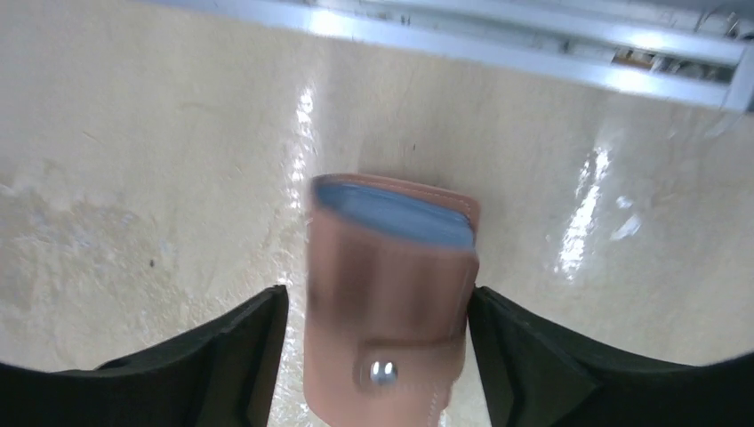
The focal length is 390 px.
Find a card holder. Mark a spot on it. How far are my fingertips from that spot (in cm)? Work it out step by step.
Where the fingertips would meet: at (379, 287), depth ≈ 14.8 cm
Card holder: at (394, 261), depth ≈ 12.7 cm
Forward = object depth − fingertip depth = 12.7 − 14.8 = -2.1 cm
Right of the fingertips ≈ 0.5 cm
Down from the fingertips ≈ -1.2 cm
Distance = √(forward² + right² + down²) = √((-2.1)² + 0.5² + (-1.2)²) = 2.5 cm
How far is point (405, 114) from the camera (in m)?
0.182
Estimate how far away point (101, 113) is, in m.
0.207
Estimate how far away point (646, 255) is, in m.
0.175
